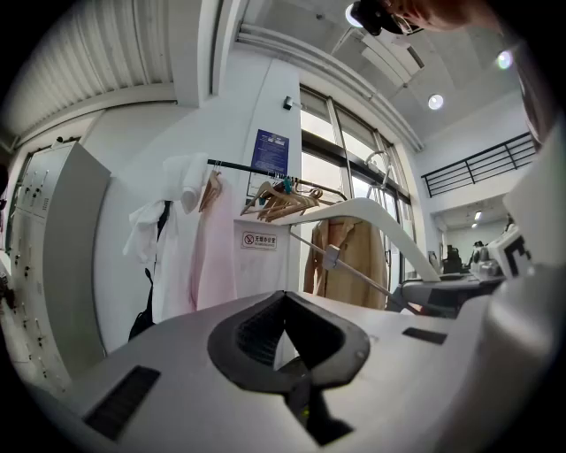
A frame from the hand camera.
What's the z-distance of the point at (364,237) from the camera, in cm? Answer in a sentence.
The camera is 62.5 centimeters from the point at (364,237).
What's the z-distance of the point at (394,197) from the camera, in cm? Answer in a sentence.
The camera is 251.6 centimeters from the point at (394,197).
What's the z-distance of the point at (309,282) from the camera, in cm? Answer in a sentence.
The camera is 89.4 centimeters from the point at (309,282).
What's the z-distance of the point at (254,214) from the camera, in cm? Answer in a sentence.
The camera is 91.0 centimeters from the point at (254,214).
What's the z-distance of the point at (382,257) from the camera, in cm? Answer in a sentence.
The camera is 53.8 centimeters from the point at (382,257).
What's the z-distance of the point at (294,146) from the camera, in cm? Answer in a sentence.
The camera is 117.0 centimeters from the point at (294,146).
Depth of the point at (383,171) from the viewer, in cm? Tell me briefly.
253.0 centimeters from the camera.
